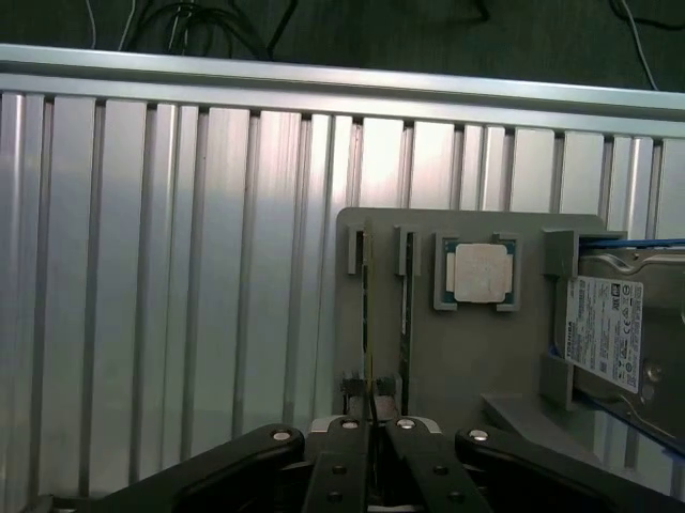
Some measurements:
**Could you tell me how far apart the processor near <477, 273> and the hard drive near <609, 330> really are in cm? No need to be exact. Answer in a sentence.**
A straight line from the processor near <477, 273> to the hard drive near <609, 330> would be 9 centimeters long.

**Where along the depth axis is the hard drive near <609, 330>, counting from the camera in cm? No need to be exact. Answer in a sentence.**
In this image, the depth of the hard drive near <609, 330> is roughly 25 centimeters.

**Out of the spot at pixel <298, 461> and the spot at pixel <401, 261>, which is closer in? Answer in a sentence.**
In this photo, of the spot at pixel <298, 461> and the spot at pixel <401, 261>, the one closer to the camera is the spot at pixel <298, 461>.

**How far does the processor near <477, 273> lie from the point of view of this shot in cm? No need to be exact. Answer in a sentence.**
The estimated depth of the processor near <477, 273> from the camera is 31 centimeters.

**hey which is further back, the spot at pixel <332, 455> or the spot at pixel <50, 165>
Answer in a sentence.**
Between the spot at pixel <332, 455> and the spot at pixel <50, 165>, the one lying at greater depth is the spot at pixel <50, 165>.

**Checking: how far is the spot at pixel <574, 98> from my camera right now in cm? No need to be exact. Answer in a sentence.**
The spot at pixel <574, 98> sits 33 centimeters from the camera.

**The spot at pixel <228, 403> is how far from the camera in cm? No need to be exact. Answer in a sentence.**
Along the camera's viewing axis, the spot at pixel <228, 403> is 33 centimeters out.

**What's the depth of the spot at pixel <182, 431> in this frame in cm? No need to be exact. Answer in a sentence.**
As far as I can tell, the spot at pixel <182, 431> is 33 centimeters from the camera.

